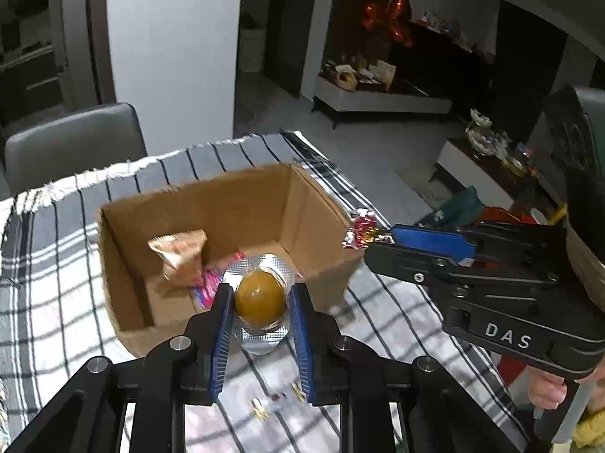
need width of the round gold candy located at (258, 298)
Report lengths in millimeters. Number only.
23

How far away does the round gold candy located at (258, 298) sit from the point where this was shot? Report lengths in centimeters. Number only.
11.8

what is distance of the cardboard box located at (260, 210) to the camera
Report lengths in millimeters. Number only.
360

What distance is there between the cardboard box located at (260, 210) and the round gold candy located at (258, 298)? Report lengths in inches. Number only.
9.7

